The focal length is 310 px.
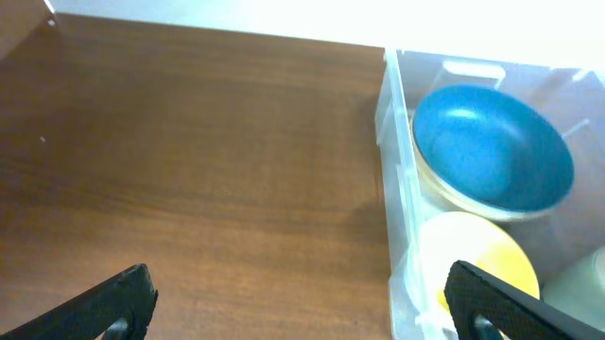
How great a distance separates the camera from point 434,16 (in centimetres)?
56.9

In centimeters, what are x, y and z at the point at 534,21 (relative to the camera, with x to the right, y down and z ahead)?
(42.6, -27.7, 56.0)

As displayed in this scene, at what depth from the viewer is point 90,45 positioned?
57.1 centimetres

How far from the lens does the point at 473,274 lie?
0.271 feet

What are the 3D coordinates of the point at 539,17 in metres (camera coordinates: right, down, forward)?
(0.431, -0.281, 0.555)

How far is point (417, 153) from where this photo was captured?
1.251 feet

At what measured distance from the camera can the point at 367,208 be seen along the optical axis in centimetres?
41.4

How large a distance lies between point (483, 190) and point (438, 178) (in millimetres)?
101

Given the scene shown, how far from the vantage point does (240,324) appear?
1.067ft

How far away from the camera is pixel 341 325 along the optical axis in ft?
1.086

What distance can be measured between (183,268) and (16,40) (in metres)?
0.563

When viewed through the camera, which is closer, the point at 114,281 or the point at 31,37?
the point at 114,281

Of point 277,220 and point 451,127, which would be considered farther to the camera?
point 451,127

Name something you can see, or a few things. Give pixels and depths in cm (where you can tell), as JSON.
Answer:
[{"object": "container", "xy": [397, 190]}, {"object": "blue bowl", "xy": [492, 145], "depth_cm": 45.0}]

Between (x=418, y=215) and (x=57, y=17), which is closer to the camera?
(x=418, y=215)

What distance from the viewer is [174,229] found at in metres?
0.379

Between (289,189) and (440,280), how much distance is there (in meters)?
0.215

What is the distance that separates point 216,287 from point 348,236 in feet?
0.554
